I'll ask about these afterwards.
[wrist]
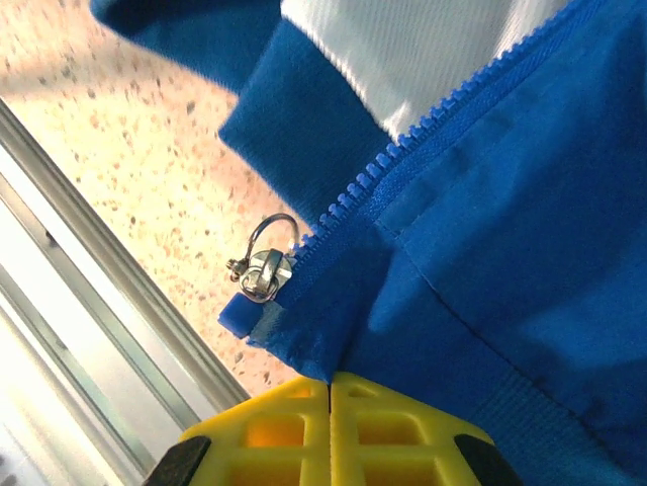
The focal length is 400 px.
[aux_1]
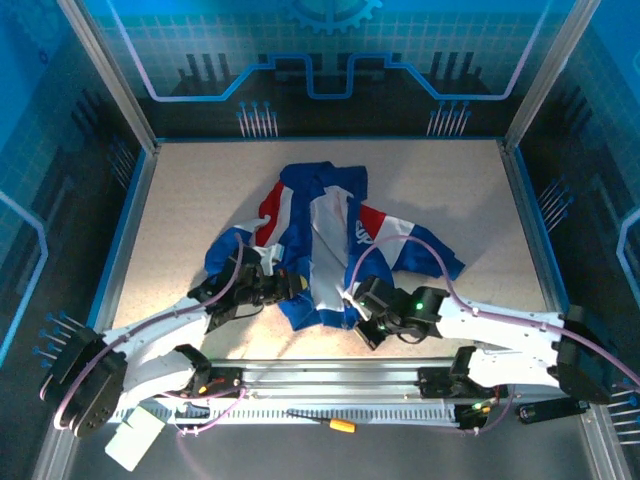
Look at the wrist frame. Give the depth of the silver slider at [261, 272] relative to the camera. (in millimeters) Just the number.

86

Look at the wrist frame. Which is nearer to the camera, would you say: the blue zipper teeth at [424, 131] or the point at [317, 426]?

point at [317, 426]

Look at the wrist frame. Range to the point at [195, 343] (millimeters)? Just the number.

167

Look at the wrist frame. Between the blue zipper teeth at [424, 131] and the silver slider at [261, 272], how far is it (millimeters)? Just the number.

51

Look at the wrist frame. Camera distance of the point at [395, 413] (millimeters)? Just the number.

71

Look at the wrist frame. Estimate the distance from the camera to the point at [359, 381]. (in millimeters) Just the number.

83

